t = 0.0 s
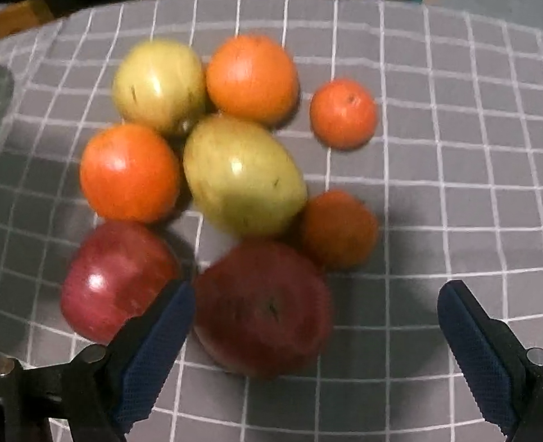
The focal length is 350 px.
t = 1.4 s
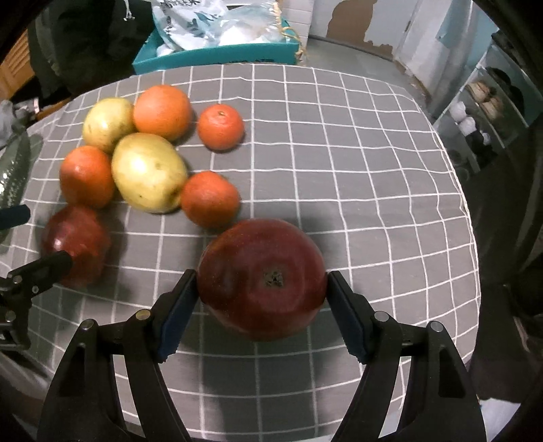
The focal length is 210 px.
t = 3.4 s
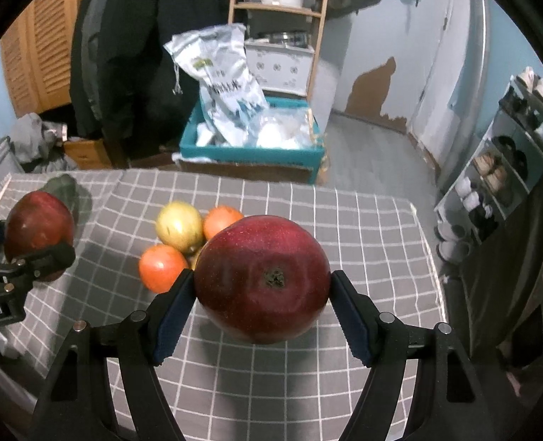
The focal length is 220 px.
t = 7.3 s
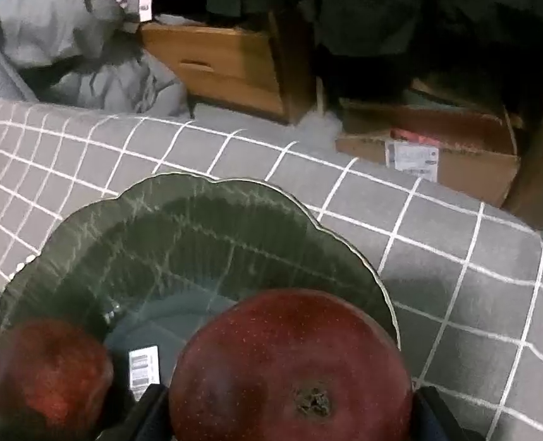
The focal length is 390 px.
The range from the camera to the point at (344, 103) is 24.9 inches.
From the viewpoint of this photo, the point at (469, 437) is 2.8 inches away.
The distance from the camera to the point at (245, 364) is 3.4 inches.
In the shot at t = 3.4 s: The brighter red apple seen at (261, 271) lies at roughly 3.4 inches from the camera.
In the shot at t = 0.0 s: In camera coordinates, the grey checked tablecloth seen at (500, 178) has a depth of 8.3 inches.
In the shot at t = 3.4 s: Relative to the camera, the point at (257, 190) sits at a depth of 14.0 inches.
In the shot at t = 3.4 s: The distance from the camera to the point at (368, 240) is 13.4 inches.
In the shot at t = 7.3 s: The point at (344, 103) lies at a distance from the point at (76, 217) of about 20.5 inches.
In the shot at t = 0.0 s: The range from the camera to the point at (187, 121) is 8.4 inches.
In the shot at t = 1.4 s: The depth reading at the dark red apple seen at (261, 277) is 3.4 inches.
